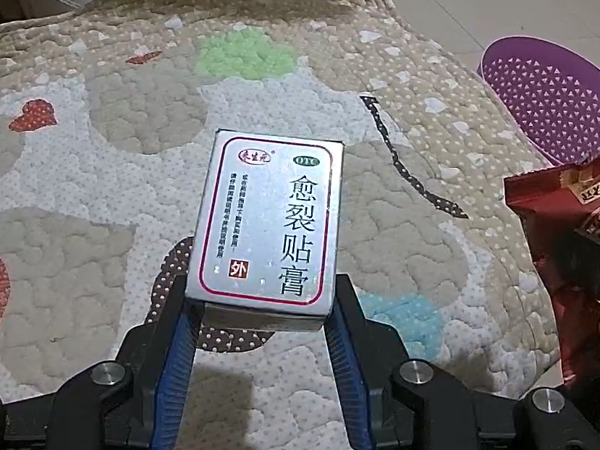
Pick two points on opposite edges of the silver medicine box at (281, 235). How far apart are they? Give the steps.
Physical size ≈ 3.4 cm
Edges: (195, 227), (337, 241)
Size in pixels = √((337 - 195)² + (241 - 227)²) = 143 px
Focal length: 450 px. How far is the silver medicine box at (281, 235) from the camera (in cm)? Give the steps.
Distance = focal length × physical size / size in pixels = 450 × 3.4 / 143 = 10.7 cm
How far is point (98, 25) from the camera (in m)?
0.40
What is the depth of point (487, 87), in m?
0.33
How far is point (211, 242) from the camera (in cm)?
10.2
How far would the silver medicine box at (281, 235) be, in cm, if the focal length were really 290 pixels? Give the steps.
Distance = focal length × physical size / size in pixels = 290 × 3.4 / 143 = 6.9 cm
